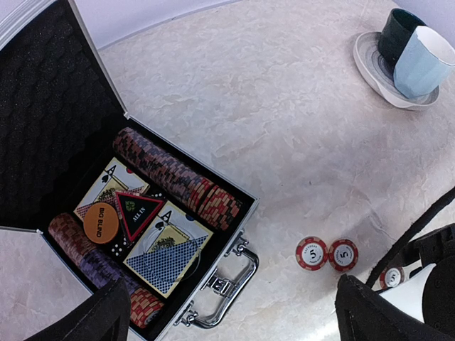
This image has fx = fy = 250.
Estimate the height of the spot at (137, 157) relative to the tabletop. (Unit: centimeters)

4.1 cm

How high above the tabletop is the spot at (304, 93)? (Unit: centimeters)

0.0 cm

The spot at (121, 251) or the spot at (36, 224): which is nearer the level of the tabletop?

the spot at (121, 251)

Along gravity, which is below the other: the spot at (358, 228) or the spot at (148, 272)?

the spot at (358, 228)

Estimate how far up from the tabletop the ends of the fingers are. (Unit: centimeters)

18.8 cm

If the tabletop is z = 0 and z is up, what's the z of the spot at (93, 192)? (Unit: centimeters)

2.6 cm

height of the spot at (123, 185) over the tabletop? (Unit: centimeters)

2.7 cm

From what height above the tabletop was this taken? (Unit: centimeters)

29.4 cm

